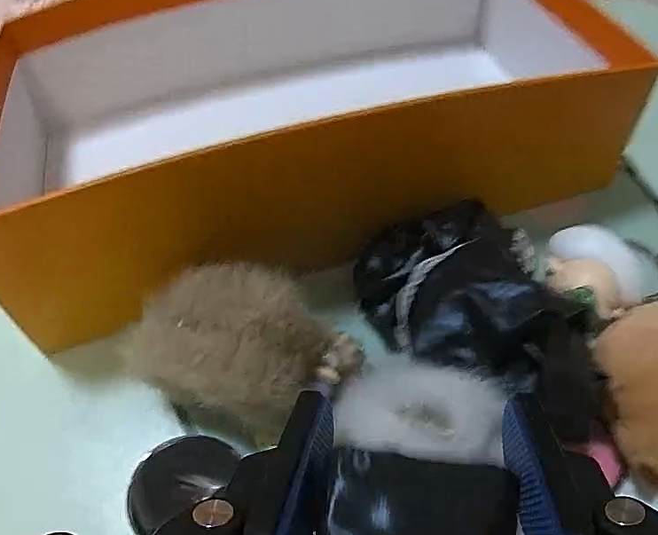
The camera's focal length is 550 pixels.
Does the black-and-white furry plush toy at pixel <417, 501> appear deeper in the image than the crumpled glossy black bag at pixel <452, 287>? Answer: No
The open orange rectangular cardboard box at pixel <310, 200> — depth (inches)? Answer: Its depth is about 6.4 in.
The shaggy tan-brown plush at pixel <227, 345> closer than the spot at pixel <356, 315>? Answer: Yes
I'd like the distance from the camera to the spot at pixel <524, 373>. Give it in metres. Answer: Depth: 0.128 m.
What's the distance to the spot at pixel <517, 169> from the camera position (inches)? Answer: Depth: 7.2 in.
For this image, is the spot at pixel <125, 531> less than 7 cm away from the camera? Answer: No
